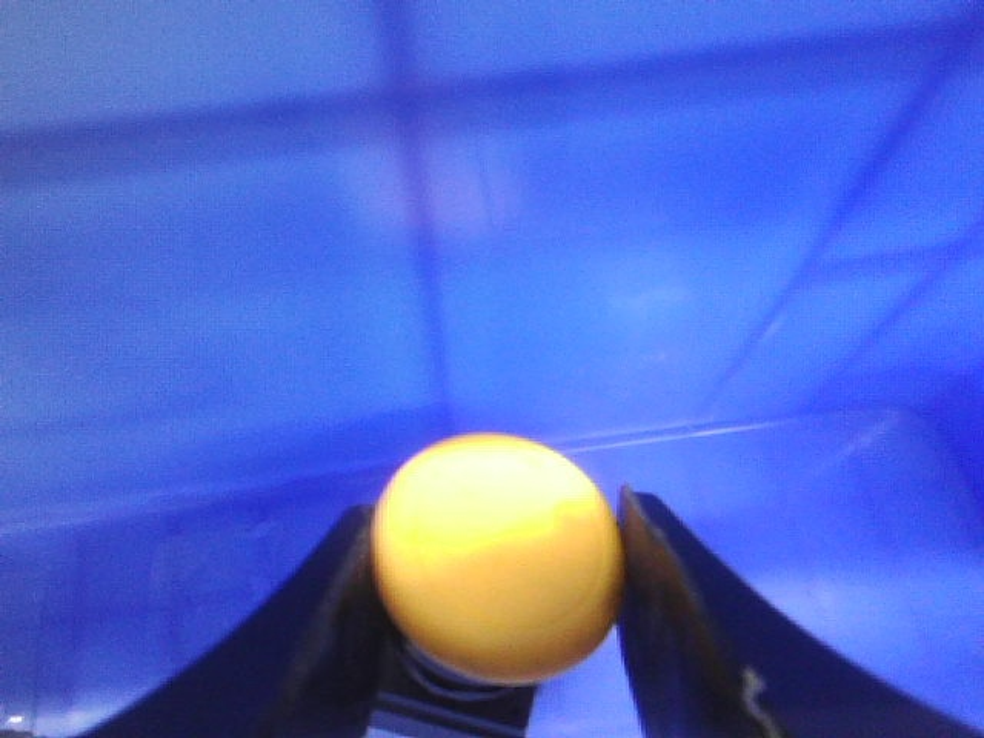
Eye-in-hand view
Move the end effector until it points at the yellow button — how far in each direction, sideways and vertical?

The offset is 0.2 centimeters to the left and 0.7 centimeters up.

